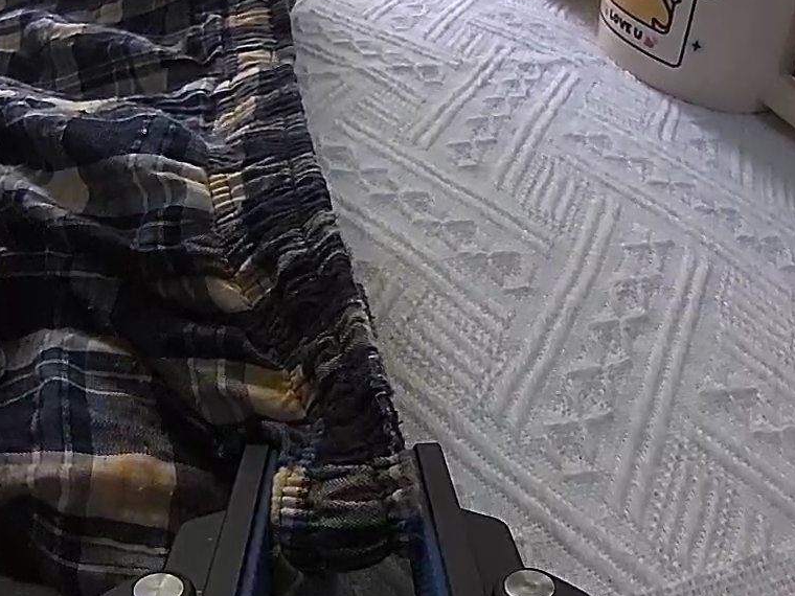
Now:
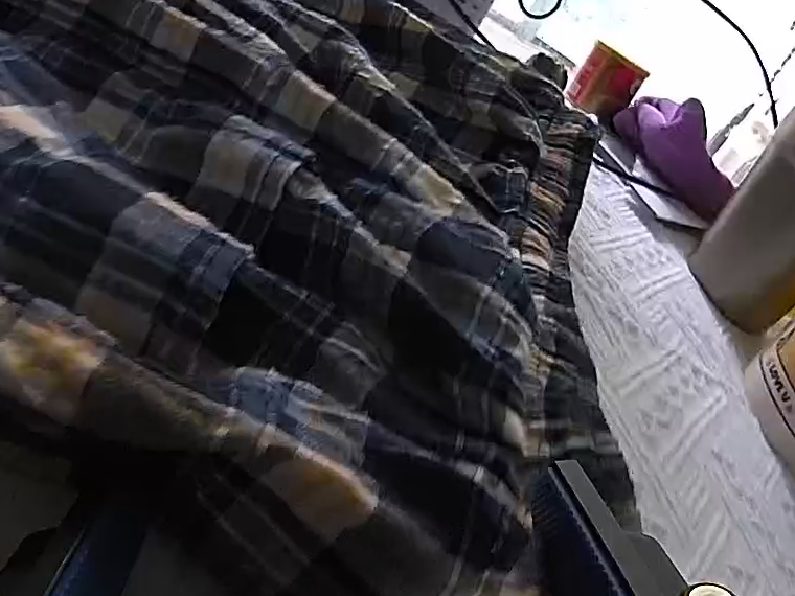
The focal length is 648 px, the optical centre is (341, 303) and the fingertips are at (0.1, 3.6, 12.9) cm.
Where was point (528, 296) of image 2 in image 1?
[187, 134]
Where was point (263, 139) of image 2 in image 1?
out of view
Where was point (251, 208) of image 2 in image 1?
out of view
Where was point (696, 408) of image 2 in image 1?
[533, 103]
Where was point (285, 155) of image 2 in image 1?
out of view
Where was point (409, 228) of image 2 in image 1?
[55, 147]
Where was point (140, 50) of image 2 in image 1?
out of view
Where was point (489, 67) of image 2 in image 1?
out of view
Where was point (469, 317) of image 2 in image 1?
[137, 193]
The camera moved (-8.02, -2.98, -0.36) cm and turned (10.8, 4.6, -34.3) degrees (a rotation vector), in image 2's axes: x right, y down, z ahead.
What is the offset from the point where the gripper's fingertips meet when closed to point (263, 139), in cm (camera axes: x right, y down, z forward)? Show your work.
Match in image 1: out of view, so can't triangulate
Depth ≈ 17.6 cm
Right of the camera ≈ -2.2 cm
Down from the camera ≈ -4.6 cm
Offset = (right, down, depth) - fingertips = (-2.2, -4.6, 17.6) - (0.1, 3.6, 12.9) = (-2.3, -8.2, 4.7) cm
If I closed now, would that point be between the fingertips? no
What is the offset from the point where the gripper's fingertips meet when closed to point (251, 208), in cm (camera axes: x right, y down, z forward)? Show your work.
Match in image 1: out of view, so can't triangulate
Depth ≈ 16.5 cm
Right of the camera = (x - centre x) × depth / focal length = (251 - 341) × 16.5 / 648 = -2.3 cm
Down from the camera = (y - centre y) × depth / focal length = (208 - 303) × 16.5 / 648 = -2.4 cm
Offset = (right, down, depth) - fingertips = (-2.3, -2.4, 16.5) - (0.1, 3.6, 12.9) = (-2.4, -6.0, 3.6) cm
If I closed now, would that point be between the fingertips? no
